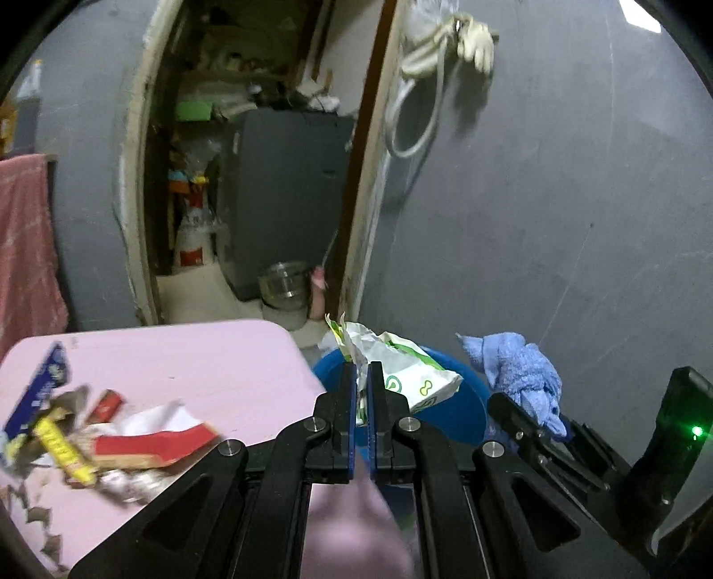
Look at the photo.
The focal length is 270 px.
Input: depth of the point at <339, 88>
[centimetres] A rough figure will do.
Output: 113 centimetres
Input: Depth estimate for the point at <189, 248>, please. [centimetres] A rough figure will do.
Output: 134 centimetres
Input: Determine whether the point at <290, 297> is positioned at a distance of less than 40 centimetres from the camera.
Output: no
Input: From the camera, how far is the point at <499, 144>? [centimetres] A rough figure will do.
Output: 54 centimetres
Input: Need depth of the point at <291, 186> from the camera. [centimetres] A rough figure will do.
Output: 104 centimetres
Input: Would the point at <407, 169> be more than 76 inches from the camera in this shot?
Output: no
